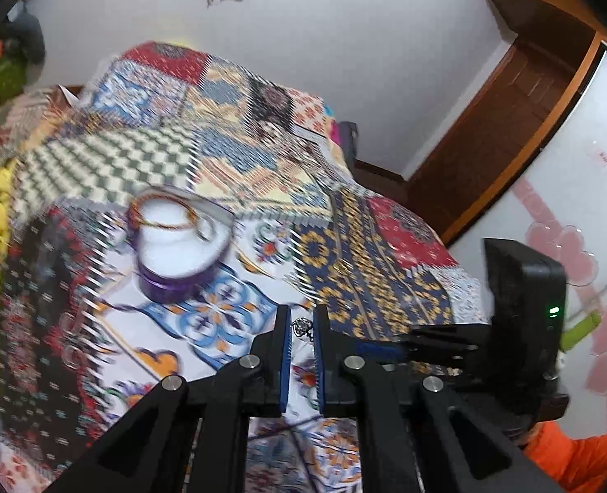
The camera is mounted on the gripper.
| depth difference (the surface at (444, 121) farther than the surface at (252, 296)) (mm) | 1599 |
| deeper of the surface at (212, 93) and the surface at (318, 234) | surface at (212, 93) |
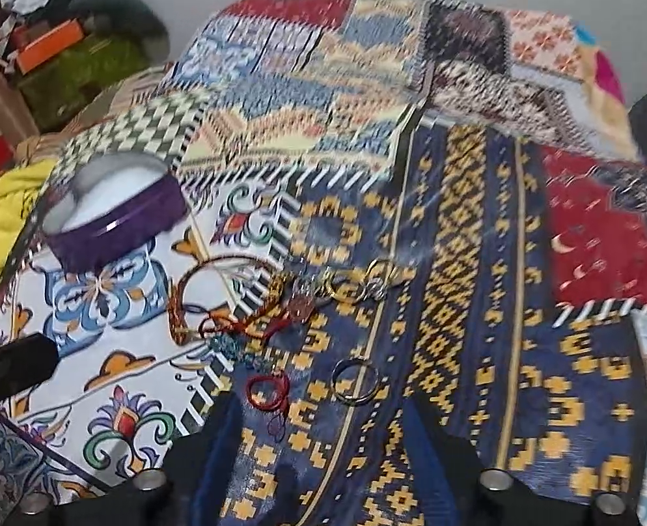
| depth difference (the surface at (122, 99) farther than the surface at (146, 273)) (mm) | 783 |
| deeper of the surface at (53, 199) and the surface at (285, 34) | surface at (285, 34) |
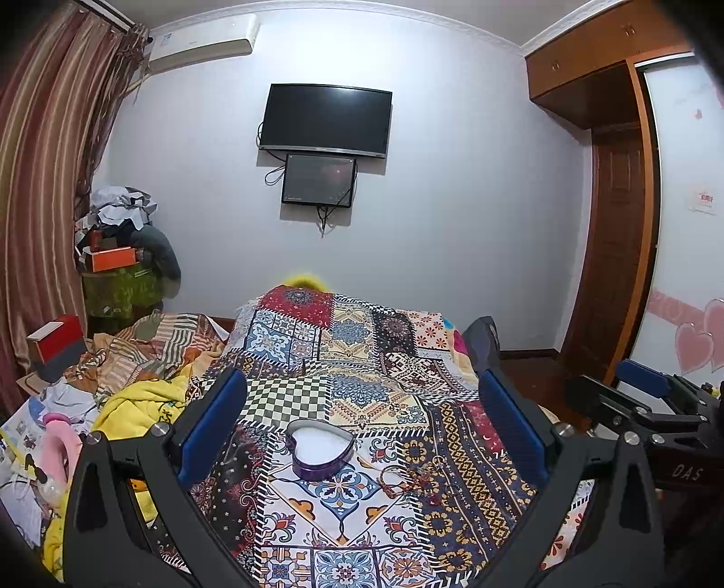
| depth difference (the surface at (296, 219) farther than the surface at (201, 491)) (mm) | 1305 |
| deeper of the surface at (500, 236) and the surface at (439, 366) | surface at (500, 236) |
